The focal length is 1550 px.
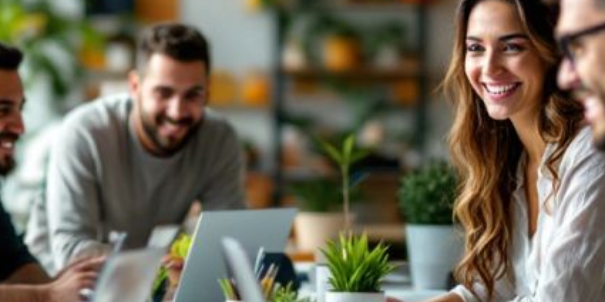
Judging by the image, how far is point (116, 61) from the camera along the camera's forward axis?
31.3 feet

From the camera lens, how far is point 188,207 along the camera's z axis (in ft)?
14.8

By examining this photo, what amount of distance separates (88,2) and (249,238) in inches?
259

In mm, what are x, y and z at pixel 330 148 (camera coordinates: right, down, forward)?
(69, -5, 3785)

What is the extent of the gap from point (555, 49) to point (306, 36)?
271 inches

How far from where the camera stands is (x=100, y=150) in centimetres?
441

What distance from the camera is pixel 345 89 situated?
31.9ft

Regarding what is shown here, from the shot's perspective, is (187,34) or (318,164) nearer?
(187,34)

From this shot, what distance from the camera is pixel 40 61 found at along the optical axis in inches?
299

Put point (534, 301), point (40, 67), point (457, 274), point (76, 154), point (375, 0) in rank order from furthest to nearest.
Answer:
point (375, 0) → point (40, 67) → point (76, 154) → point (457, 274) → point (534, 301)

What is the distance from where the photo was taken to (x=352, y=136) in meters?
3.98

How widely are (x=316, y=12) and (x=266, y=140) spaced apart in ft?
2.85

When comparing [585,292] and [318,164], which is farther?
[318,164]

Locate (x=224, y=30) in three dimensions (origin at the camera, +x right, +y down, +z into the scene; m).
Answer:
(-0.49, -0.75, 9.76)

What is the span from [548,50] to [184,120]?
5.88 ft

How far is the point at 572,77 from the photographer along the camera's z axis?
1868 millimetres

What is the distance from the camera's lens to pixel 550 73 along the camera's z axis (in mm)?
2859

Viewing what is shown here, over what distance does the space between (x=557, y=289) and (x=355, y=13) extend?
736 cm

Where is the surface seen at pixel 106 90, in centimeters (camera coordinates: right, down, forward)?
(-120, -37, 941)

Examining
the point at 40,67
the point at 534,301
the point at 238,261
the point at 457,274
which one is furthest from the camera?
the point at 40,67

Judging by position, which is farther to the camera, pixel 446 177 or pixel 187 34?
pixel 187 34

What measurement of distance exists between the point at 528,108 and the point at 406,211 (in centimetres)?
74

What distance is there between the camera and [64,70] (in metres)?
9.46
